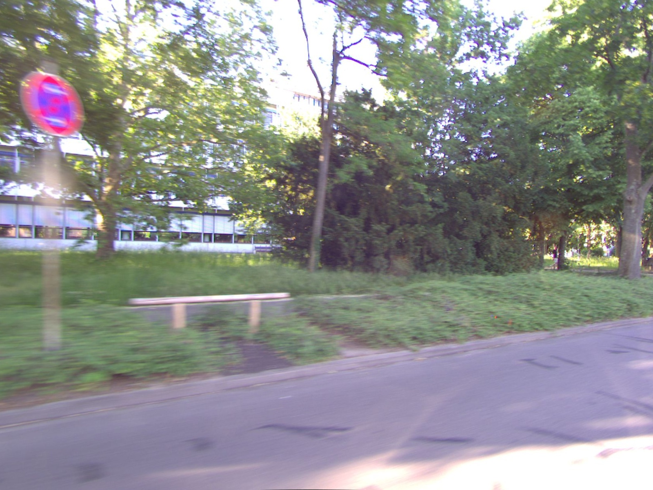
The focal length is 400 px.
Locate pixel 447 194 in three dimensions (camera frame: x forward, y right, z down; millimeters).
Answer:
(16790, 5007, -1984)

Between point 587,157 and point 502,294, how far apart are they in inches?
531

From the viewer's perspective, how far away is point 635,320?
9408mm

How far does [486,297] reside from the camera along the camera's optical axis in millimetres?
8169

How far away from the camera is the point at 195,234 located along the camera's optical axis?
45190 mm

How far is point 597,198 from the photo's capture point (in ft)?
55.7

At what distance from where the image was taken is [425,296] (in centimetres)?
803

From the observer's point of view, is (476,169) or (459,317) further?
(476,169)

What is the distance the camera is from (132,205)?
1200 cm

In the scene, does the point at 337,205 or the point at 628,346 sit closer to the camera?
the point at 628,346

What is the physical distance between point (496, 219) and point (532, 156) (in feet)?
9.24

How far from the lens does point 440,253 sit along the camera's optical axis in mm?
16848

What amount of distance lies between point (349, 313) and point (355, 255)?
727cm

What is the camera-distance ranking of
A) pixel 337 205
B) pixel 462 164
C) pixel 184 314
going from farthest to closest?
1. pixel 337 205
2. pixel 462 164
3. pixel 184 314

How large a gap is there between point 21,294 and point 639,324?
13358mm

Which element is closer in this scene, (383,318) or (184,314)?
(383,318)

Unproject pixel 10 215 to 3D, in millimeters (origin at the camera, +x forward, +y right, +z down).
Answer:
(35273, -28448, -2524)

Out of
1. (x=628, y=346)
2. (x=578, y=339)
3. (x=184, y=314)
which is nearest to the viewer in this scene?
(x=628, y=346)

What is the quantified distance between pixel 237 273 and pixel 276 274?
116 centimetres

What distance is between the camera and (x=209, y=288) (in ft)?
33.0

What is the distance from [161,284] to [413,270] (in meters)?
8.91

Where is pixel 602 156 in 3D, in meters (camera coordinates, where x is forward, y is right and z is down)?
(18.28, 12.22, -3.78)

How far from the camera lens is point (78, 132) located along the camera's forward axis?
4.19 meters
